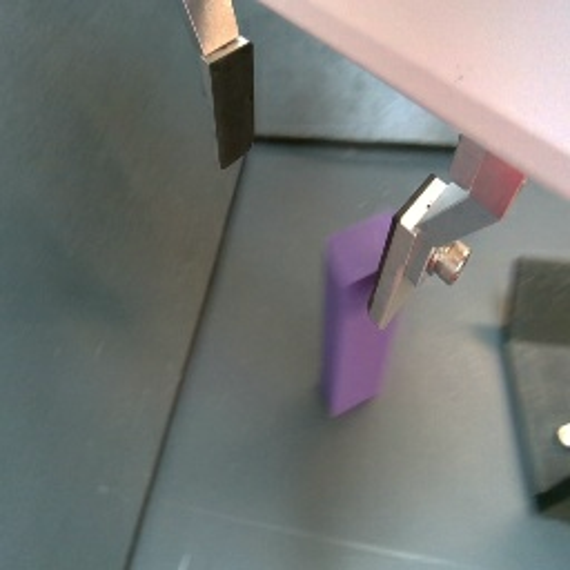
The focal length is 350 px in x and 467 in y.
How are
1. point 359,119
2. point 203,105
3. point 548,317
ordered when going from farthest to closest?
point 359,119, point 203,105, point 548,317

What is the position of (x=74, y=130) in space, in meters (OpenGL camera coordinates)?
(-0.126, 0.073, -0.214)

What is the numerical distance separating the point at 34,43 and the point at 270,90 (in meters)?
0.189

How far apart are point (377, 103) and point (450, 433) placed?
0.223 metres

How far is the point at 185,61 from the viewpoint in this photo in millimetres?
300

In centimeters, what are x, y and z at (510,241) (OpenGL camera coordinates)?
(18.1, 2.7, -26.8)

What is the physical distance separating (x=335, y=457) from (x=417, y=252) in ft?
0.413

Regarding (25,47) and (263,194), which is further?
(263,194)

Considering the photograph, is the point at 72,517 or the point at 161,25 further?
the point at 161,25

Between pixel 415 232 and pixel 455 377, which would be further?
pixel 455 377

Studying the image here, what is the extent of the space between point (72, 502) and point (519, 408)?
247mm

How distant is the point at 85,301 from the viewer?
7.70 inches

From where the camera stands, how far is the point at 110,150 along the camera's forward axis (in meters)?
0.229

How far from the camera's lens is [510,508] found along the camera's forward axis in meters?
0.185

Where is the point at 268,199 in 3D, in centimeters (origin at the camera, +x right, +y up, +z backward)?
(-0.9, 5.9, -31.0)

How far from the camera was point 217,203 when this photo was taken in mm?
287

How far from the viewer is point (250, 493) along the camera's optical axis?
0.653 ft

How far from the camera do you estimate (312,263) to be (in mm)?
272

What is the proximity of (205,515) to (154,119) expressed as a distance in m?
0.209

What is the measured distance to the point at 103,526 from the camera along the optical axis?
17.6 centimetres

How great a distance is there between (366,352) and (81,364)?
0.152 meters

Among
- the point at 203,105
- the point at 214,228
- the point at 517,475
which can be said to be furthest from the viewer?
the point at 203,105

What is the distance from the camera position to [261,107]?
336 millimetres
